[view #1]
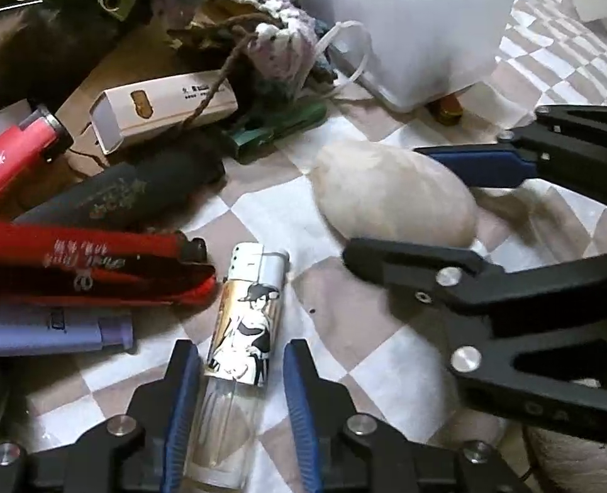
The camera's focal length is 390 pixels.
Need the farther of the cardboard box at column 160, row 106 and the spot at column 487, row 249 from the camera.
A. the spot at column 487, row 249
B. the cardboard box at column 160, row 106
A

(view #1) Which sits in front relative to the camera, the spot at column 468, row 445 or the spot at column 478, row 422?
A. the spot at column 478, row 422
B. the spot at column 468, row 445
B

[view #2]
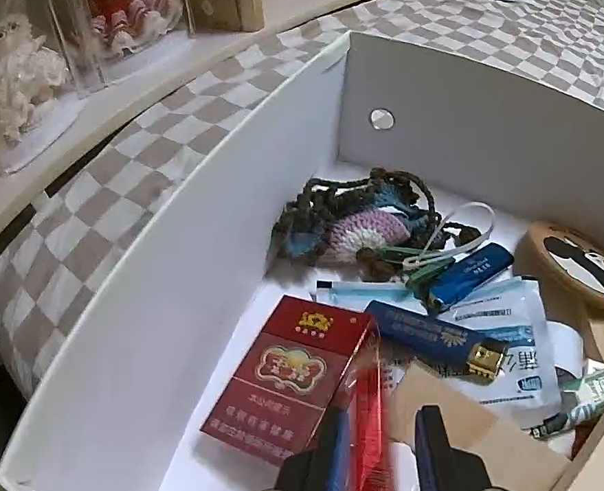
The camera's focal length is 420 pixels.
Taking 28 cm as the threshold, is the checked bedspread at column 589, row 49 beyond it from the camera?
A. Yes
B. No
A

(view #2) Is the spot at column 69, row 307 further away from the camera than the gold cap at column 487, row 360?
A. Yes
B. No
A

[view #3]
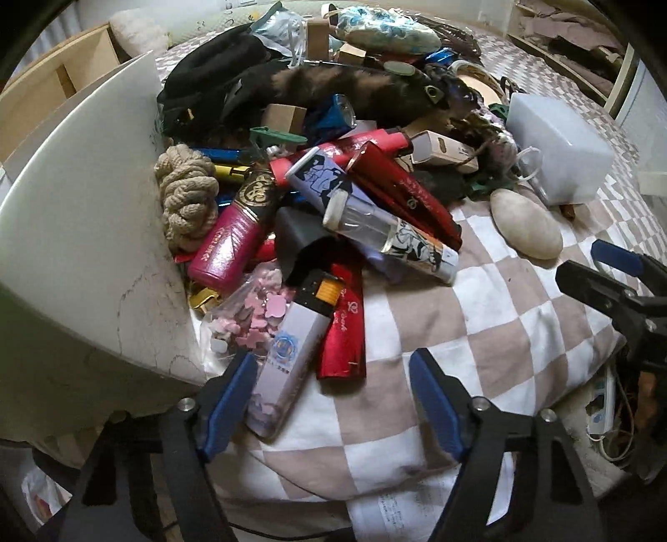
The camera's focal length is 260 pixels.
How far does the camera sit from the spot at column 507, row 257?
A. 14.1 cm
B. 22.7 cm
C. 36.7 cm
A

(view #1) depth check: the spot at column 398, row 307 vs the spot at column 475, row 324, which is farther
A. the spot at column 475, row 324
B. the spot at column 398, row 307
B

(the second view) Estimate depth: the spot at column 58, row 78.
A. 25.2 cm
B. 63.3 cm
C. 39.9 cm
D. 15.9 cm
C

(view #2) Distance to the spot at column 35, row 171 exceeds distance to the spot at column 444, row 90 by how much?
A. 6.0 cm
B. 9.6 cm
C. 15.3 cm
B

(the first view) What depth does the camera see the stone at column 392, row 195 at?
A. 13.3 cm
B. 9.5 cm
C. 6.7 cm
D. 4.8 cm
A

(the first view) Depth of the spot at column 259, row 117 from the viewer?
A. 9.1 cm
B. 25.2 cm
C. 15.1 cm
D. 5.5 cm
C

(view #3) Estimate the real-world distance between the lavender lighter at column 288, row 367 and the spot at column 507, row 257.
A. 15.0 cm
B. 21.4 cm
A

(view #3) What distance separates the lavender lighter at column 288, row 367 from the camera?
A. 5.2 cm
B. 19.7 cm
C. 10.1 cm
C

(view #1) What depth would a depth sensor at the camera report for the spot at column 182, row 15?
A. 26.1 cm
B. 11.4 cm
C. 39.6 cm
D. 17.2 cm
B

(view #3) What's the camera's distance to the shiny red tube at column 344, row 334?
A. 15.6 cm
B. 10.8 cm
B

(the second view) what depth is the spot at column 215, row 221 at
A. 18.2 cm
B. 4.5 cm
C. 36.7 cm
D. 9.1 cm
A

